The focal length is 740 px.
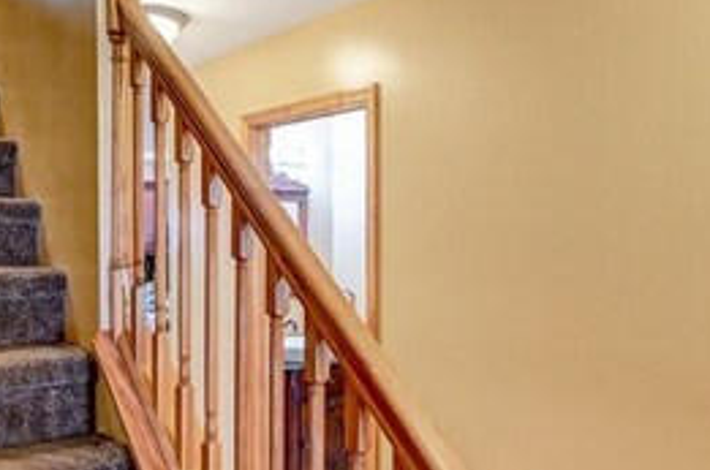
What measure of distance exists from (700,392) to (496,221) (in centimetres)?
76

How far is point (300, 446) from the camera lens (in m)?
3.87

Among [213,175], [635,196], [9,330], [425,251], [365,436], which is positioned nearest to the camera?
[365,436]

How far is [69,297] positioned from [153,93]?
57 cm

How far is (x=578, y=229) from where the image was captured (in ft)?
7.11

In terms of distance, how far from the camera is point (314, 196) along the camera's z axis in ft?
17.1

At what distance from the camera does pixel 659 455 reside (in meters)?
2.00

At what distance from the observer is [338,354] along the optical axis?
3.54 feet

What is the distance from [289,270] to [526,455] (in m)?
1.43

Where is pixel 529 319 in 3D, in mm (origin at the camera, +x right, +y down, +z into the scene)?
(514, 253, 2301)

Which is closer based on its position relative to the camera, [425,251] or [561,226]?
[561,226]

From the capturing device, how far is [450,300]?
2.55m

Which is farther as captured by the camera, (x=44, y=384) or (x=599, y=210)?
(x=599, y=210)

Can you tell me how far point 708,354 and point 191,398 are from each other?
127 centimetres

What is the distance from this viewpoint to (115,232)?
1.63m

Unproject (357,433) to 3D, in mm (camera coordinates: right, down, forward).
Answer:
(-1, 284, 1073)

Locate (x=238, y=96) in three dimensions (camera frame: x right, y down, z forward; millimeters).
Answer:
(-590, -685, 3593)

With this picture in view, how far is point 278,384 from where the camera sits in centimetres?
122

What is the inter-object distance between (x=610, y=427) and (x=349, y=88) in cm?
157

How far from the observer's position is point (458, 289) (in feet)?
8.27

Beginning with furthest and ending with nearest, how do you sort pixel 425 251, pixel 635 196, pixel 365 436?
pixel 425 251 > pixel 635 196 > pixel 365 436

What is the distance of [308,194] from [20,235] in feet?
11.0
